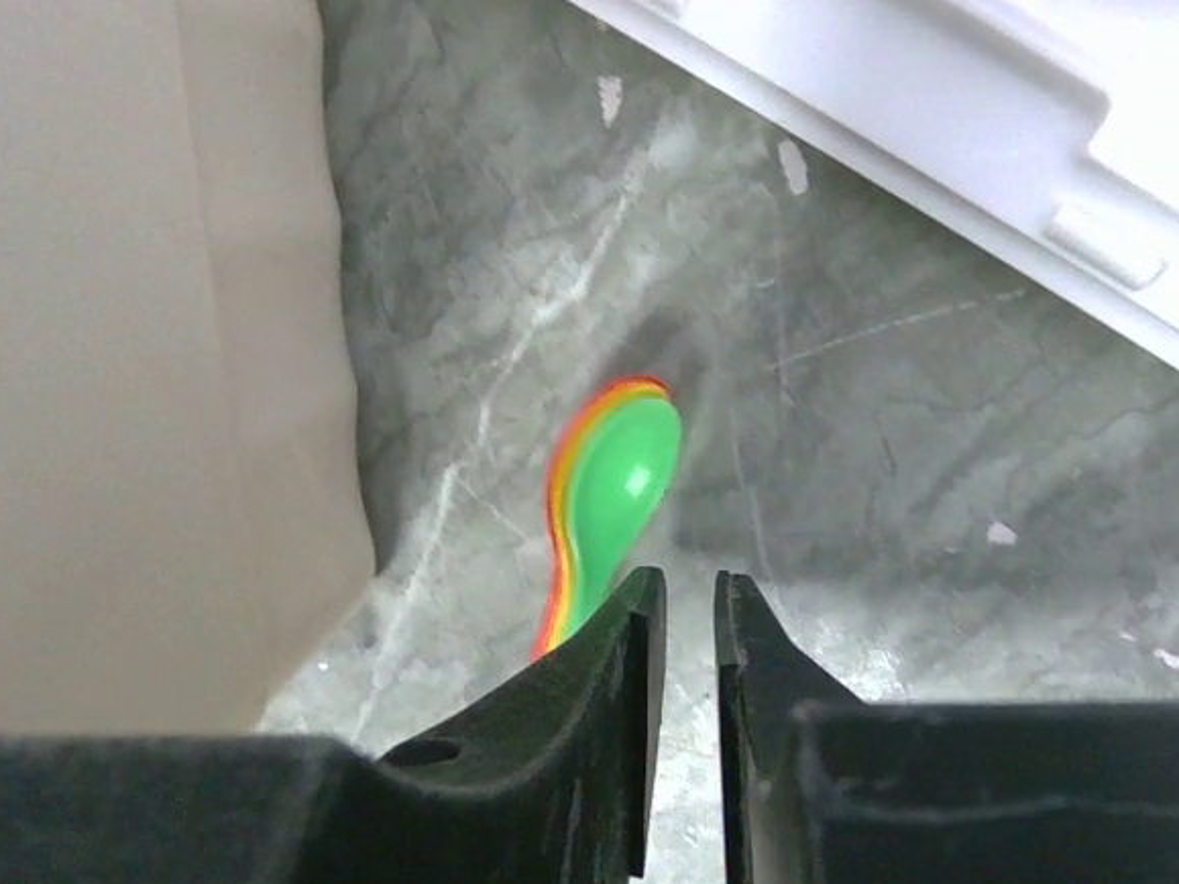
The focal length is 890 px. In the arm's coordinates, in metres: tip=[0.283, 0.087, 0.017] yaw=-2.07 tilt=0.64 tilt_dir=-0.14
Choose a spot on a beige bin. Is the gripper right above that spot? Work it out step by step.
Beige bin: pixel (113, 555)
Spot straight below the gripper: (710, 570)
Offset right in the image: about -0.060 m
Offset up in the image: about 0.020 m
Image right, in the arm's axes = (cos(yaw), sin(yaw)) = (cos(-2.07), sin(-2.07)) = (-0.479, -0.878)
Image up, in the arm's axes = (-sin(yaw), cos(yaw)) = (0.878, -0.479)
Move = offset right * image right + offset up * image up = -0.060 * (-0.479, -0.878) + 0.020 * (0.878, -0.479) = (0.046, 0.043) m
New position = tip + move = (0.283, 0.087) + (0.046, 0.043) = (0.329, 0.130) m
Length of the move = sqrt(0.046^2 + 0.043^2) = 0.063 m
Lined up (within 0.02 m)? 0.063 >= 0.02, so no
